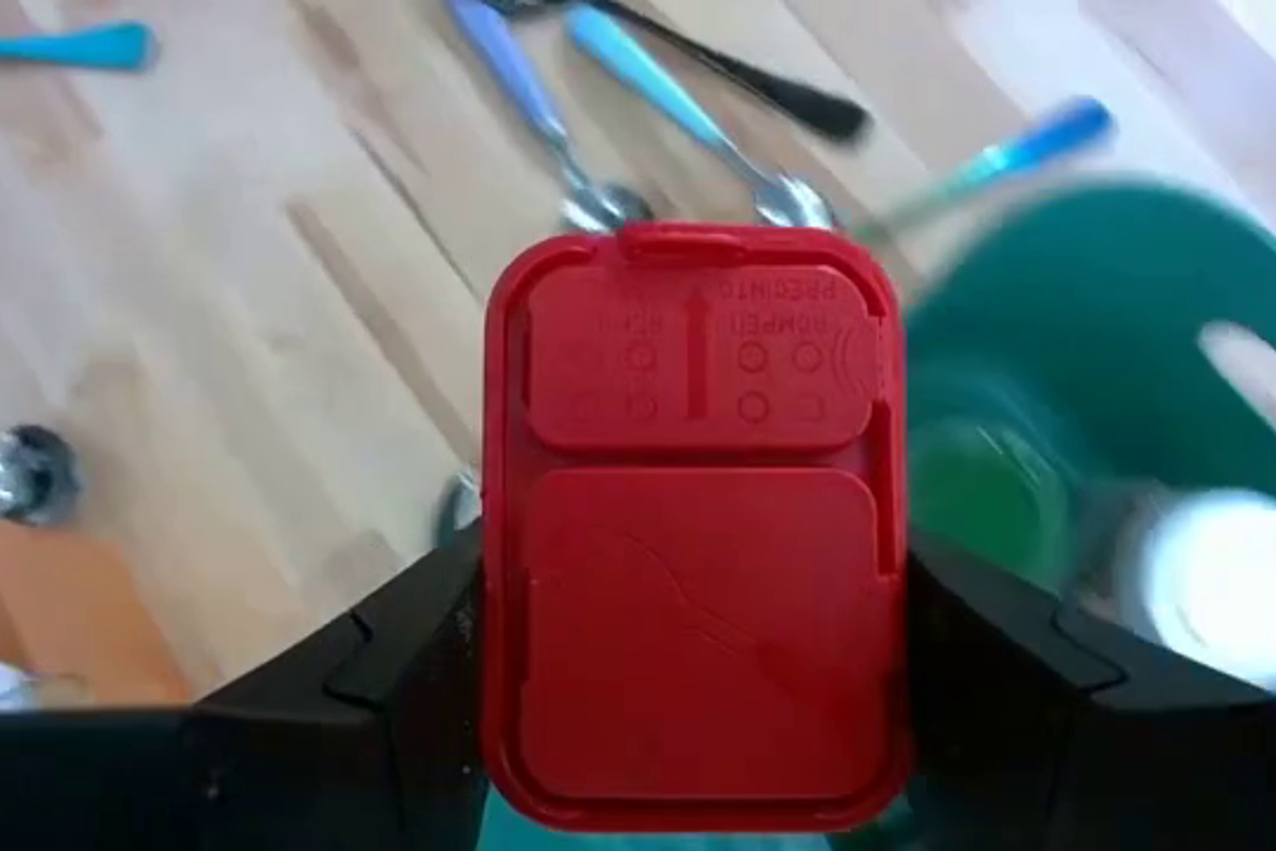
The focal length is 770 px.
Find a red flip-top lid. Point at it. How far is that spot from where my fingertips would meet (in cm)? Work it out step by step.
Where the fingertips would meet: pixel (696, 549), depth ≈ 10.9 cm
Red flip-top lid: pixel (695, 547), depth ≈ 8.1 cm
Forward = object depth - fingertip depth = 8.1 - 10.9 = -2.8 cm
Right of the fingertips ≈ -0.3 cm
Down from the fingertips ≈ -0.5 cm
Straight-line distance = √(forward² + right² + down²) = √((-2.8)² + (-0.3)² + (-0.5)²) = 2.9 cm
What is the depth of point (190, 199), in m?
0.331
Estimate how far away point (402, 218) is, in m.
0.322
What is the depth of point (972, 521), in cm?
18.9
